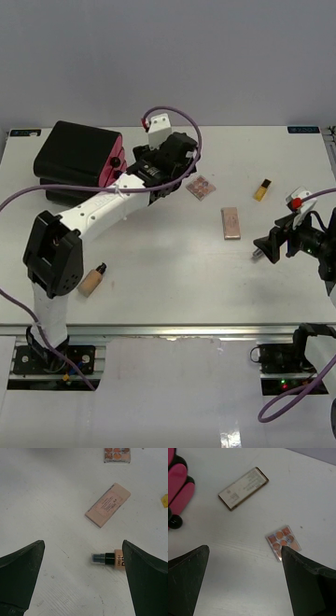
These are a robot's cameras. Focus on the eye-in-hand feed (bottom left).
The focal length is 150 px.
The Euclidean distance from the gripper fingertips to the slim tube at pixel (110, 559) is 5.2 in.
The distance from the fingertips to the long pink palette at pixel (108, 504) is 7.5 in.
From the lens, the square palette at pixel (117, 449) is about 14.6 in away.
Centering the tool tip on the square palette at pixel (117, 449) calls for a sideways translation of 3.0 in to the right.
